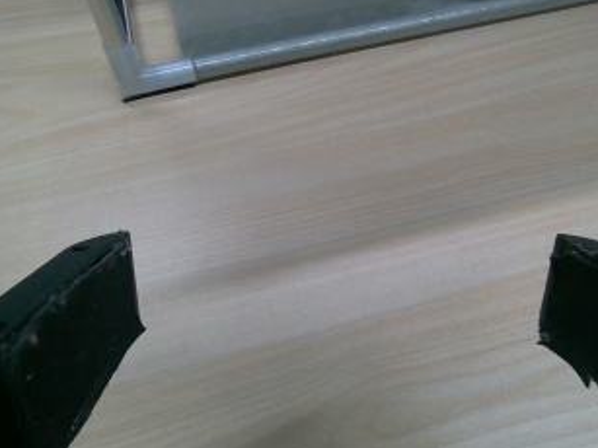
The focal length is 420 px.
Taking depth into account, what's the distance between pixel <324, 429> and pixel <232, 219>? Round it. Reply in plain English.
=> Roughly 9 centimetres.
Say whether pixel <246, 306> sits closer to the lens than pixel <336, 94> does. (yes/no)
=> yes
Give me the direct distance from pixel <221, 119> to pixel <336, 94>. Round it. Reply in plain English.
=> That's roughly 6 centimetres.
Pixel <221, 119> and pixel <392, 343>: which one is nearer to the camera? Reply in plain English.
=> Closer: pixel <392, 343>
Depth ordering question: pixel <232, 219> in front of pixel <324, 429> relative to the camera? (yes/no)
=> no
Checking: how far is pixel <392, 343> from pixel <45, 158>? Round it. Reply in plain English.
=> My estimate is 17 centimetres.
